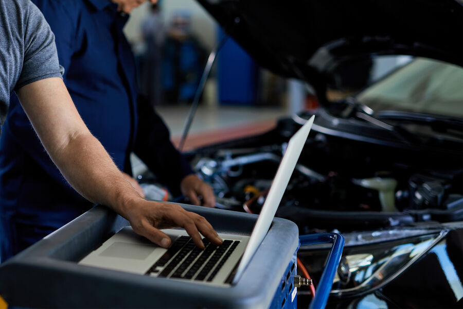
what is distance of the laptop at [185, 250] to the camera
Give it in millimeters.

892 millimeters

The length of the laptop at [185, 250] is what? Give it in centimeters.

32.6 centimeters

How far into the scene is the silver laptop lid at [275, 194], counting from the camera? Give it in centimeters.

82.7 centimeters

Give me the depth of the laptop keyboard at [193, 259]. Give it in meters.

0.863 meters

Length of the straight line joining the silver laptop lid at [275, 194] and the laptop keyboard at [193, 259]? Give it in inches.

5.3 inches

